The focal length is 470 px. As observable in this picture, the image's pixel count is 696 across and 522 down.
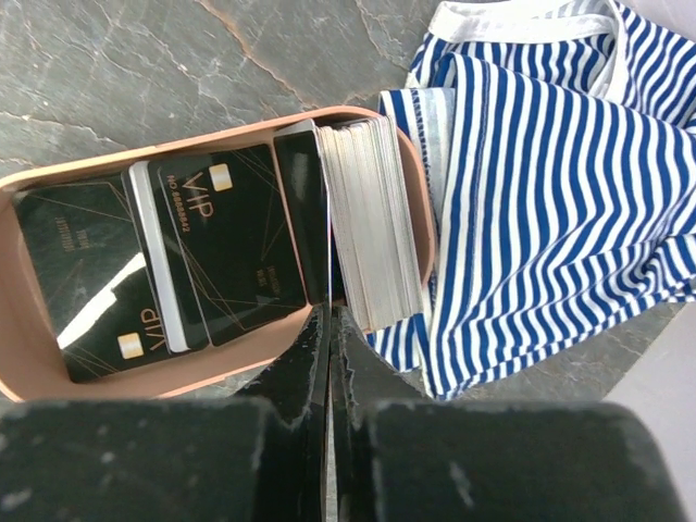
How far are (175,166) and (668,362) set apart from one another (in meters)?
0.37

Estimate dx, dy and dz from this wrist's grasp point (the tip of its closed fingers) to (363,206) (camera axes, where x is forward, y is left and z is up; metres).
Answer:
(0.040, -0.012, 0.039)

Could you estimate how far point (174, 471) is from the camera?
0.03m

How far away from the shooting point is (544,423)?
1.29 inches

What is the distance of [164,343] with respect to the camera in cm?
21.2

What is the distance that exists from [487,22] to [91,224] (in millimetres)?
217

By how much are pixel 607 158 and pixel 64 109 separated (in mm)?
263

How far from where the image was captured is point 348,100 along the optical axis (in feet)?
0.78

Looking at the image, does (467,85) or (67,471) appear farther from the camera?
(467,85)

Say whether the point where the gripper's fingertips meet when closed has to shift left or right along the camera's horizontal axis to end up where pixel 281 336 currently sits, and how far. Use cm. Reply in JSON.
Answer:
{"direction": "left", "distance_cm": 2.7}

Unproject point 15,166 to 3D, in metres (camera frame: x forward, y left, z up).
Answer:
(0.198, 0.143, 0.041)

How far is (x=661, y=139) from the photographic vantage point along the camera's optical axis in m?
0.25

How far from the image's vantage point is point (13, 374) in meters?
0.18

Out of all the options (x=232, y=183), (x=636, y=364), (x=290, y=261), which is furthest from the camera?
(x=636, y=364)

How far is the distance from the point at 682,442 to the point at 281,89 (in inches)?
13.24

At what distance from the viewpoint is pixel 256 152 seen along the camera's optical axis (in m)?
0.22

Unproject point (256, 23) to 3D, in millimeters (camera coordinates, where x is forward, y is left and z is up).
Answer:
(218, 43, 111)

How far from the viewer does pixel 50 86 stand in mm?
196

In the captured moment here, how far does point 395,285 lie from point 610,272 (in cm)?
14.6

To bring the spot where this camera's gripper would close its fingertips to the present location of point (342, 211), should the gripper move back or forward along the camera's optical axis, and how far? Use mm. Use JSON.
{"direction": "forward", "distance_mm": 37}

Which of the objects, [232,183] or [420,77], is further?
[420,77]

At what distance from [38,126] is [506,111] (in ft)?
0.70

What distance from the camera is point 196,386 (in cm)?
19.7

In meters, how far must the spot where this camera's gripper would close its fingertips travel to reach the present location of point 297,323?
0.09

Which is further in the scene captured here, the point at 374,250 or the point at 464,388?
the point at 464,388

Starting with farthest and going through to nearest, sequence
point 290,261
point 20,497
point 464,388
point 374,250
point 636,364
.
point 636,364, point 464,388, point 290,261, point 374,250, point 20,497

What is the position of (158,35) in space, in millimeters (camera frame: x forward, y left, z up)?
(206, 84, 100)
